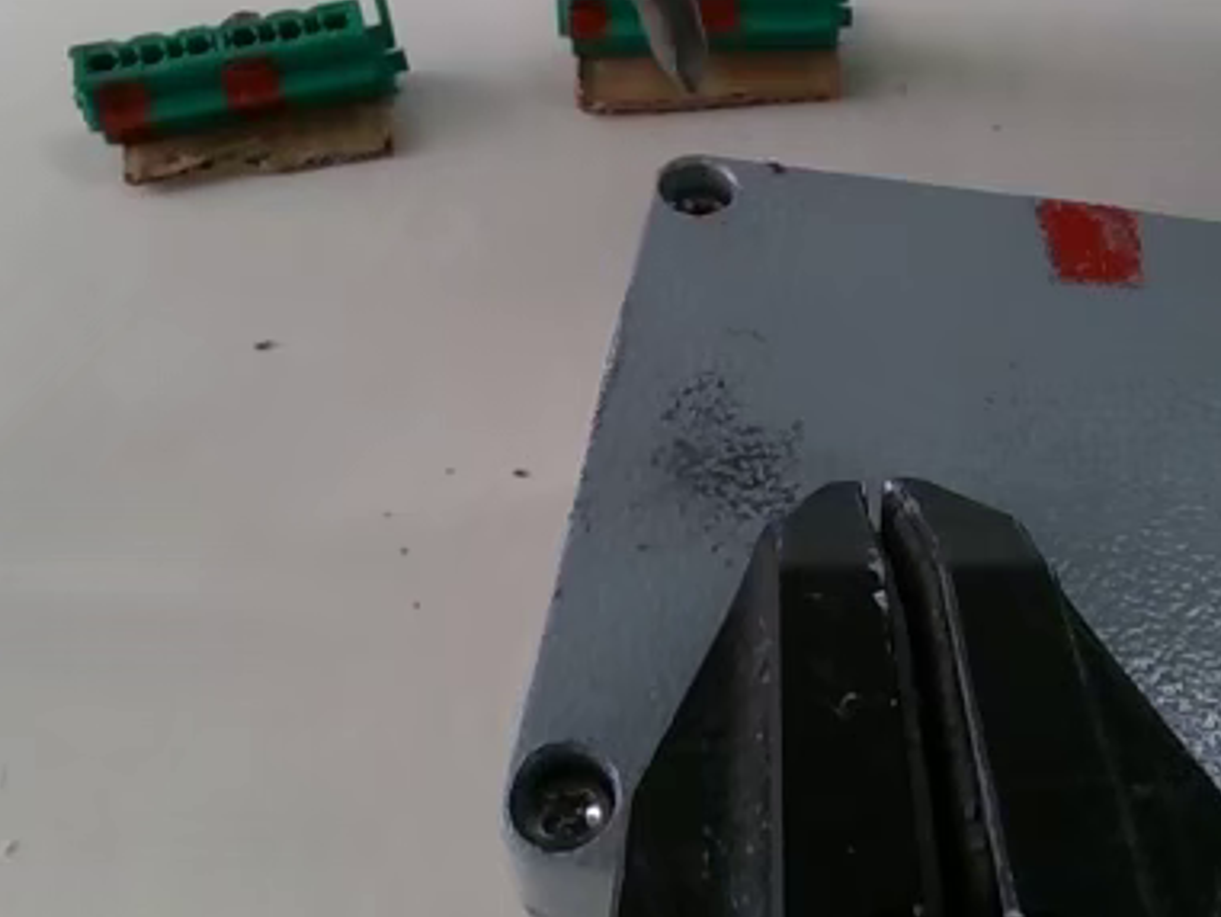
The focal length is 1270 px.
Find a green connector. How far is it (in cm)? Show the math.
Pixel: (193, 78)
Endpoints: (79, 102), (393, 37)
Apparent size = sqrt((393 - 79)^2 + (102 - 37)^2) = 321 px
Real size ≈ 4.8 cm
Depth = focal length * real size / apparent size = 1270 * 4.8 / 321 = 19.0 cm
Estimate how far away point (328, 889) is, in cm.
14.1
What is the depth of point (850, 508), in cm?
9.8
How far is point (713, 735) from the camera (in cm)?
7.0
